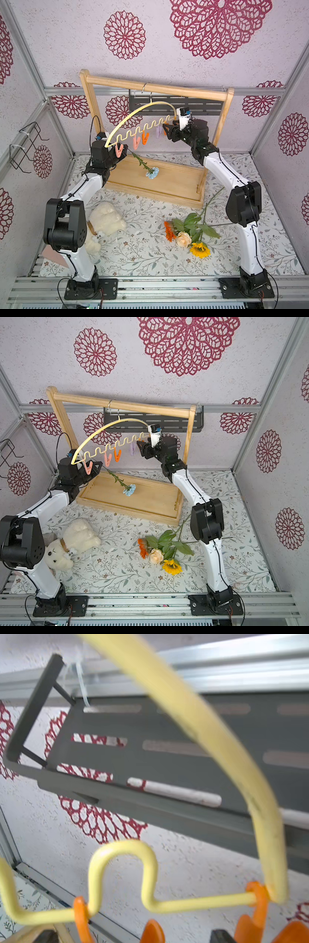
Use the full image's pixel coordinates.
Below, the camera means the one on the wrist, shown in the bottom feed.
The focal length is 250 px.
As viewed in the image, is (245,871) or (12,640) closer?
(245,871)

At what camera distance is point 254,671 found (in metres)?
0.174

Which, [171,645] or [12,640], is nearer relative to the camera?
[171,645]

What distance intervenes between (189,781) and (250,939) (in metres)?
0.096

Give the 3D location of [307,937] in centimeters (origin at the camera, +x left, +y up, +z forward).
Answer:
(-6.6, -6.1, 11.2)

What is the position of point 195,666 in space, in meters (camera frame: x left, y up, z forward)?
(-0.029, 0.083, 0.192)

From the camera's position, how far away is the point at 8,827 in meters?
0.630

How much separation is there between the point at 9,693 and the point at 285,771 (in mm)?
346

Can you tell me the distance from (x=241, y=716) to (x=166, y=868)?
0.783 ft

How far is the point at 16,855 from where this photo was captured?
2.185 feet

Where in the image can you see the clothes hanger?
(200,730)

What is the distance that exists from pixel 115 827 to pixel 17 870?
1.443ft

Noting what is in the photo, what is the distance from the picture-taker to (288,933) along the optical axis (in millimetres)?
113

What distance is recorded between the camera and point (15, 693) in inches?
12.63

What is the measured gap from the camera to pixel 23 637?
1.049ft

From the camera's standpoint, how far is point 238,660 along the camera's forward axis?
0.177 metres

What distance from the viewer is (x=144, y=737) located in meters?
0.206

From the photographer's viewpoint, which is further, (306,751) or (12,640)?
(12,640)
